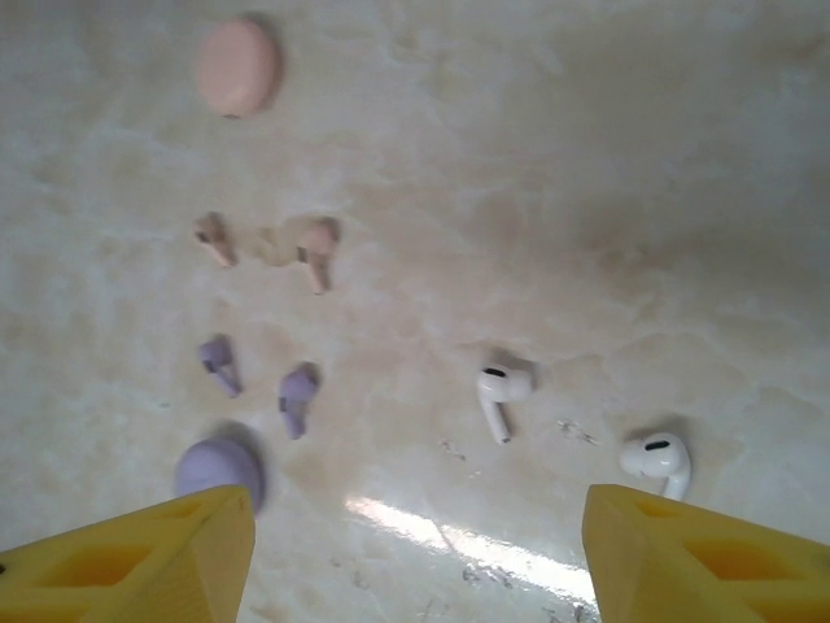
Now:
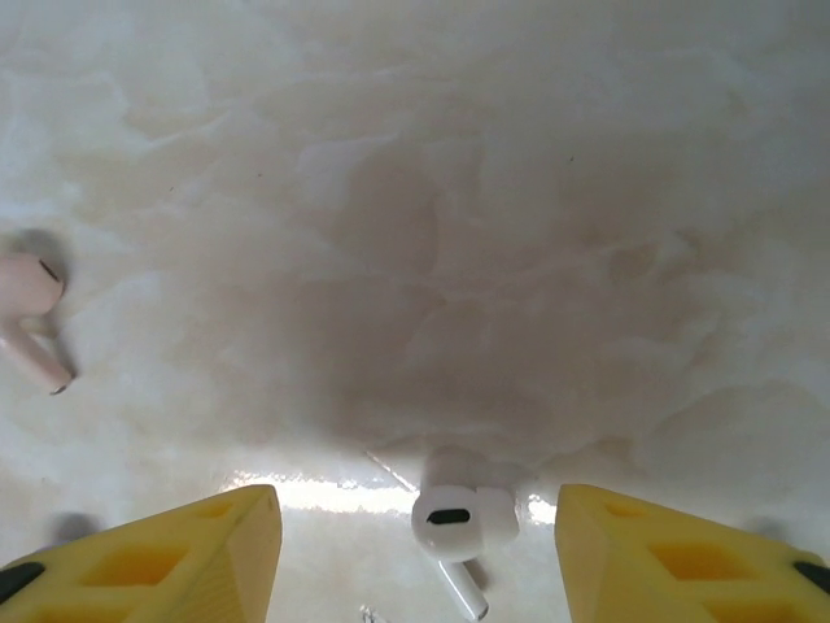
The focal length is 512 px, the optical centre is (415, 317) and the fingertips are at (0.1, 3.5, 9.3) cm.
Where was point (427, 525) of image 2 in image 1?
[481, 373]
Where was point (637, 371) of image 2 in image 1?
[608, 318]
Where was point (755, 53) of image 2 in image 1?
[683, 161]
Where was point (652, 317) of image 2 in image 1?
[619, 290]
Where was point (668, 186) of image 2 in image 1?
[634, 222]
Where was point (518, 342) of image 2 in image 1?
[548, 295]
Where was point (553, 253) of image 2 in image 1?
[572, 251]
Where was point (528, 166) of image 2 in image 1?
[565, 207]
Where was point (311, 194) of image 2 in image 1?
[458, 210]
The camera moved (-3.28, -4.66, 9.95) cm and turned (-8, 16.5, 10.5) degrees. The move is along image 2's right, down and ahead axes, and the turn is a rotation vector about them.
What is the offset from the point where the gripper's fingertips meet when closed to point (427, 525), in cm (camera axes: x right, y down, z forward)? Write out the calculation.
Match in image 1: (481, 373)
Lens distortion: small
Without the rotation = (481, 373) rotated by (8, -16.5, -10.5) degrees = (336, 302)
Shift in y = 302 - 525 = -223 px
Pixels from centre = 302 - 317 = -15 px
Depth = (focal length · move down - pixels from centre · move ahead) / shift = (512 · (-4.66) - (-15) · 9.95) / (-223) = (-2385.92 - (-149.25)) / (-223) = -2236.67 / (-223) = 10.0 cm
Right of the camera = (x - centre x) · depth / focal length = (427 - 415) · 10.0 / 512 = 0.2 cm
Down from the camera = (y - centre y) · depth / focal length = (525 - 317) · 10.0 / 512 = 4.1 cm
From the fingertips = (right, down, depth) - fingertips = (0.2, 4.1, 10.0) - (0.1, 3.5, 9.3) = (0.1, 0.6, 0.7) cm
Between the fingers? yes
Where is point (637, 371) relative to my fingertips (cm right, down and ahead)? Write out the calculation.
Match in image 1: (608, 318)
Lens distortion: small
Without the rotation = (608, 318) rotated by (8, -16.5, -10.5) degrees = (445, 228)
Shift in x = 445 - 637 = -192 px
Pixels from centre = 445 - 415 = 30 px
Depth = (focal length · move right - pixels from centre · move ahead) / shift = (512 · (-3.28) - 30 · 9.95) / (-192) = (-1679.36 - 298.5) / (-192) = -1977.86 / (-192) = 10.3 cm
Right of the camera = (x - centre x) · depth / focal length = (637 - 415) · 10.3 / 512 = 4.5 cm
Down from the camera = (y - centre y) · depth / focal length = (371 - 317) · 10.3 / 512 = 1.1 cm
From the fingertips = (right, down, depth) - fingertips = (4.5, 1.1, 10.3) - (0.1, 3.5, 9.3) = (4.4, -2.4, 1.0) cm
Between the fingers? no
